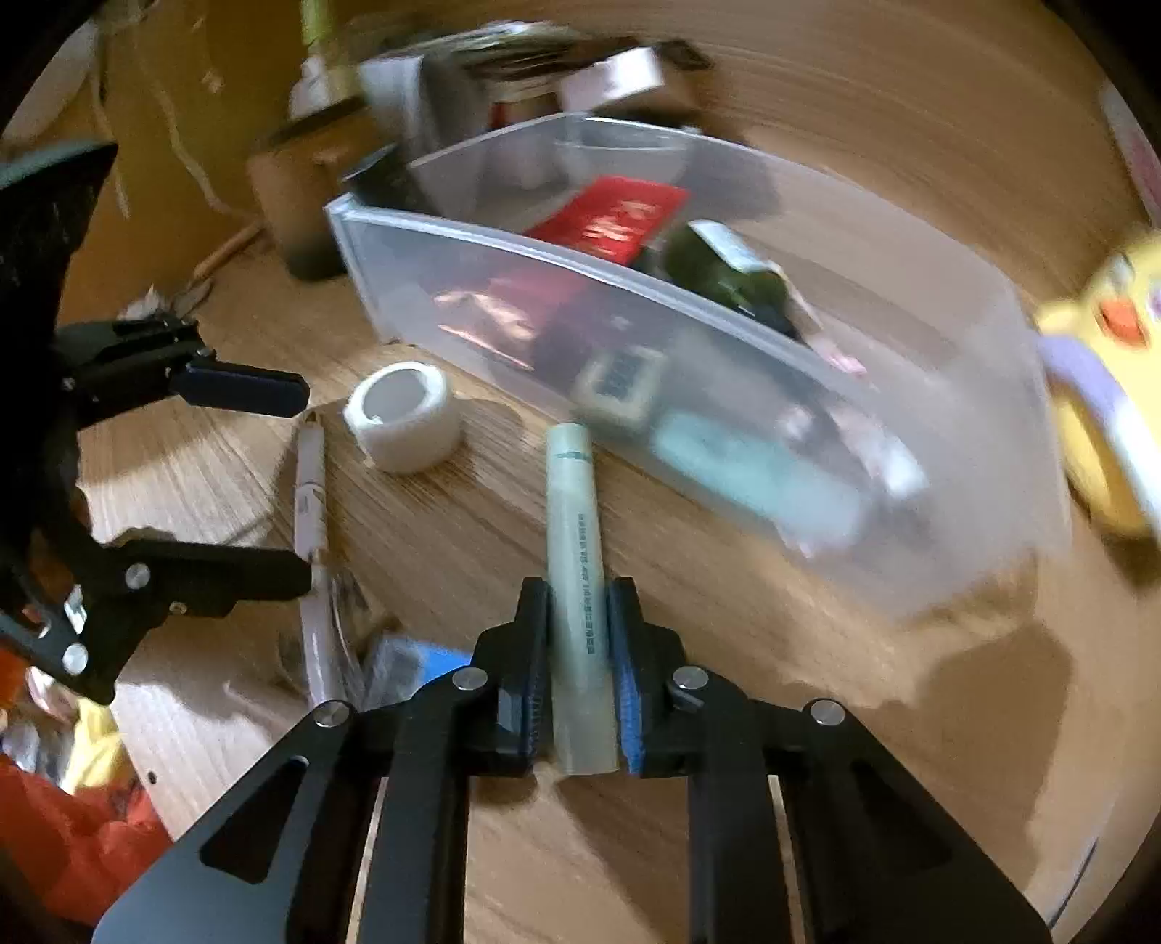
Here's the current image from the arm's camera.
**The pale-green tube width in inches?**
0.5 inches, roughly.

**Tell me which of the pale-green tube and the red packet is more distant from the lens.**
The farther one is the red packet.

